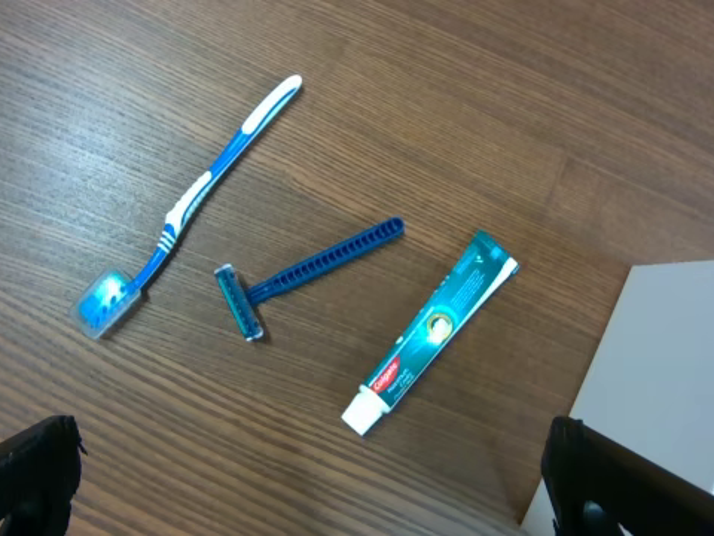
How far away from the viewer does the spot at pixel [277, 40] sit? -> 29.2 centimeters
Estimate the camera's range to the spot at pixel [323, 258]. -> 28.2 centimeters
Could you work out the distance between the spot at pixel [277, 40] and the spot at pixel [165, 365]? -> 20.4 centimeters
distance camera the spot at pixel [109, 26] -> 26.9 centimeters
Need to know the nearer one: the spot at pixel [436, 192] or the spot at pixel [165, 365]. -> the spot at pixel [165, 365]
